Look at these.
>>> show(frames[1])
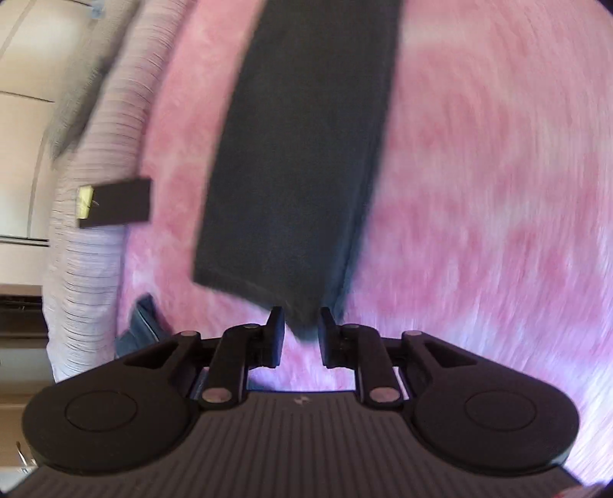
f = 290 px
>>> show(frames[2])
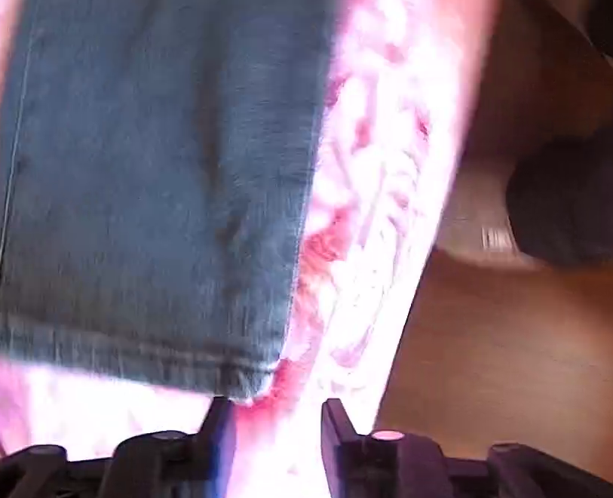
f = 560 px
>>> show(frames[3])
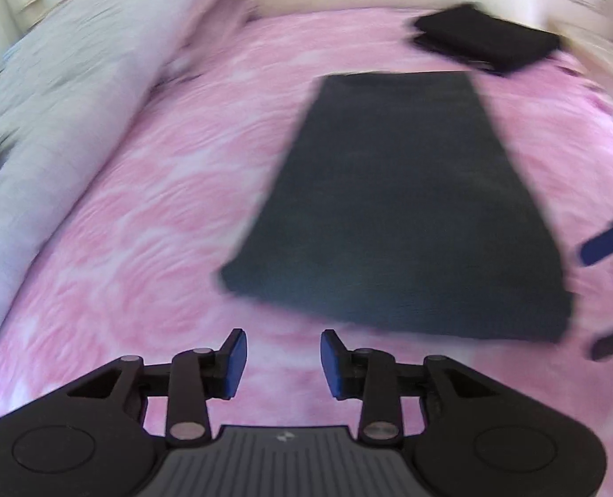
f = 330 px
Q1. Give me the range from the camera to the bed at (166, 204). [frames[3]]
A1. about 33.3 cm

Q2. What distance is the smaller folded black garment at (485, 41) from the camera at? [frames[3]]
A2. about 42.9 cm

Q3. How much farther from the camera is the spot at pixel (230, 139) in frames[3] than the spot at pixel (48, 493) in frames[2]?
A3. 30.9 cm

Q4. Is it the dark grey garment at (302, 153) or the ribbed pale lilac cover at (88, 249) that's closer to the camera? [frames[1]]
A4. the dark grey garment

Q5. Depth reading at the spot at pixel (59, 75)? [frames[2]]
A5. about 24.2 cm

